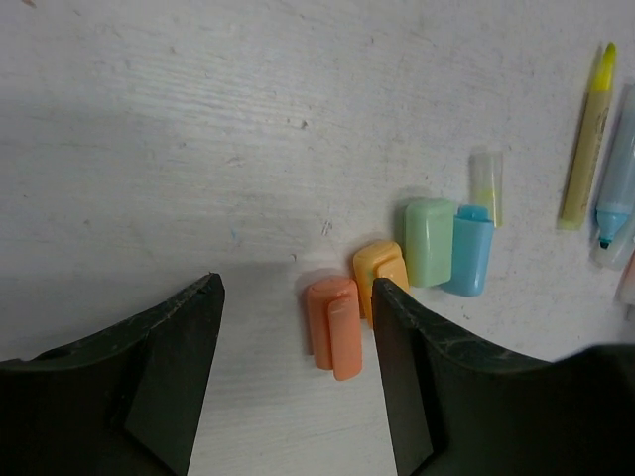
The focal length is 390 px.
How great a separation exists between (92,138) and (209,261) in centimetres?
6.0

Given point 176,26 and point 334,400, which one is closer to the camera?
point 176,26

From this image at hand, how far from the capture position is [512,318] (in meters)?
0.246

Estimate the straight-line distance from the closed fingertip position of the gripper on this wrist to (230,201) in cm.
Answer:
4.2

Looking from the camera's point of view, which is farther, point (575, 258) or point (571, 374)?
point (575, 258)

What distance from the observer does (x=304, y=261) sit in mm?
173

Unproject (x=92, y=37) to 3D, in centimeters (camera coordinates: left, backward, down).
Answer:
(6.9, -12.2, -6.5)

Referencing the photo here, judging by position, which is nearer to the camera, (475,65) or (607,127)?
(475,65)

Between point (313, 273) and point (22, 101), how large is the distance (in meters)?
0.122

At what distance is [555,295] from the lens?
0.259 metres

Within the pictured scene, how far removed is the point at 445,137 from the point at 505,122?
1.60 inches

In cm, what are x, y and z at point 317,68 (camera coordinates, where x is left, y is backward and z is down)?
(-0.3, -15.4, -6.9)

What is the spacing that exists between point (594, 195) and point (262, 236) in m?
0.224

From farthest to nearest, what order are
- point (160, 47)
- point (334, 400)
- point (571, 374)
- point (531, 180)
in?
point (531, 180), point (334, 400), point (160, 47), point (571, 374)

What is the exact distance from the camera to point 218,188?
5.92 inches

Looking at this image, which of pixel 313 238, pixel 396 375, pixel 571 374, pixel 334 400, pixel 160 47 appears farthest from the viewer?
pixel 334 400

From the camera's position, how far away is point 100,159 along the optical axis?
0.131 metres

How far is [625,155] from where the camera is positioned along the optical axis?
237mm

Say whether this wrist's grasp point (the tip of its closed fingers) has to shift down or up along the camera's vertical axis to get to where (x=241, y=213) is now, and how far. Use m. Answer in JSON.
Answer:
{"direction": "up", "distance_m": 0.028}

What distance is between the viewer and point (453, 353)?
77 mm

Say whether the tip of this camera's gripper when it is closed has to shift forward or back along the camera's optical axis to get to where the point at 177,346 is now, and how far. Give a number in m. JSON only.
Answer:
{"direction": "back", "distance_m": 0.047}

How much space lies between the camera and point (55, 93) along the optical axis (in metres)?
0.122

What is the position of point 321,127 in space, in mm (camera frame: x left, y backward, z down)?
(-5, -161, -47)

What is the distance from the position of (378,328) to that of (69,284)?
110 millimetres

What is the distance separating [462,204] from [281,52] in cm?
11.9

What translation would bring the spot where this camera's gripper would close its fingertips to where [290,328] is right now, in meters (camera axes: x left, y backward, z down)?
(0.004, -0.030, 0.023)

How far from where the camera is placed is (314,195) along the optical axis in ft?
0.550
